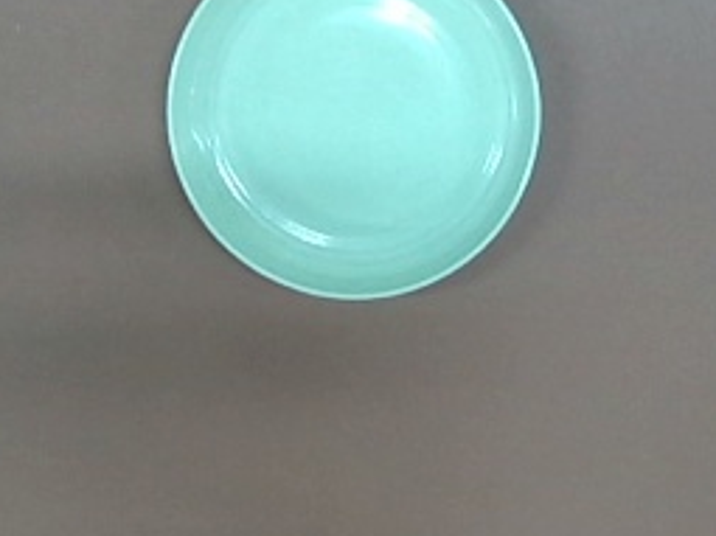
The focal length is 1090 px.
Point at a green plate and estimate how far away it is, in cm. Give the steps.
Position in the image: (355, 110)
Edges: (167, 112), (543, 112)
Apparent size = 543 - 167 = 376 px
Actual size ≈ 20.0 cm
Distance = focal length · actual size / apparent size = 1090 · 20.0 / 376 = 58.0 cm
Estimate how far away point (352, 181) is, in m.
0.602
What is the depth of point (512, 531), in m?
0.635
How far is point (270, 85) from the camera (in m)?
0.597
